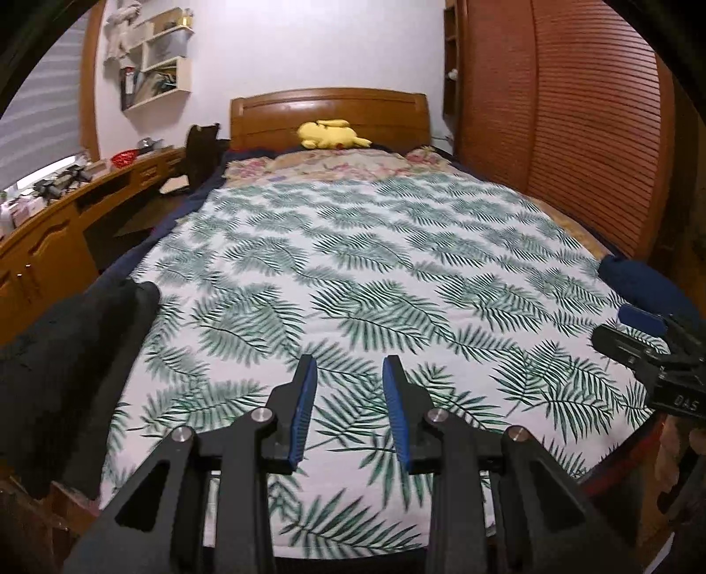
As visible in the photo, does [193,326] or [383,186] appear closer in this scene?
[193,326]

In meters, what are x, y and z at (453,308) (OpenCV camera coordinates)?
(0.160, 0.023, 0.400)

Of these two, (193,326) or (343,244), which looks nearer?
(193,326)

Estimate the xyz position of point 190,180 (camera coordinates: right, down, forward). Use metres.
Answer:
(-0.801, -0.567, 1.100)

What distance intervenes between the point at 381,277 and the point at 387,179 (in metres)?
0.796

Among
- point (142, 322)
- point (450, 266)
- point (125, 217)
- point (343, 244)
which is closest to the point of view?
point (142, 322)

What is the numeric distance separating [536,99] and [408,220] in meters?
0.946

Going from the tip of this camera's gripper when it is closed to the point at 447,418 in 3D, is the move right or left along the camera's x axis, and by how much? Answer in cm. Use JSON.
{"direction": "right", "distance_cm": 3.2}

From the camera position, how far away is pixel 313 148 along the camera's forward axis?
151.2 centimetres

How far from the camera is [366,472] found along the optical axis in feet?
0.630

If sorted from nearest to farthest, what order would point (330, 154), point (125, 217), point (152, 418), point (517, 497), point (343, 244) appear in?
point (517, 497) → point (152, 418) → point (343, 244) → point (125, 217) → point (330, 154)

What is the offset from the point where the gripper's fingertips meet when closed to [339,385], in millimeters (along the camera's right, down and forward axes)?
(-13, 66, 157)

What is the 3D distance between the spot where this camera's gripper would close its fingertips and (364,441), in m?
0.135

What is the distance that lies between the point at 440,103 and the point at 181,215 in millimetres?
2024

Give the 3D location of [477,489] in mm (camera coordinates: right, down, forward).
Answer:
(32, 49, 49)

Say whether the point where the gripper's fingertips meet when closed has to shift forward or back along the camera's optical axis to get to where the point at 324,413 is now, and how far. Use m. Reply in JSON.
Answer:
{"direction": "forward", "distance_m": 0.123}

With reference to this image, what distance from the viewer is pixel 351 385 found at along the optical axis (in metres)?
0.287

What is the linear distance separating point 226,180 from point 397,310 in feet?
4.023

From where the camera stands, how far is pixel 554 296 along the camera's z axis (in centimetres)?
42.6

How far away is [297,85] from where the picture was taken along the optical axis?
1510mm

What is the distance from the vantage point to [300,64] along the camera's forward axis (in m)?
1.412

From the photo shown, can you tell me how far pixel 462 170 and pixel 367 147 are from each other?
64.4cm

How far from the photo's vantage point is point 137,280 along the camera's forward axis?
0.474m

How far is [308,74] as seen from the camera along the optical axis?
1.472 meters

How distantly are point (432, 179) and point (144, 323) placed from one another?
1133 mm

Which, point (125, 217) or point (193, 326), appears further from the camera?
point (125, 217)

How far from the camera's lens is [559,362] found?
286 millimetres
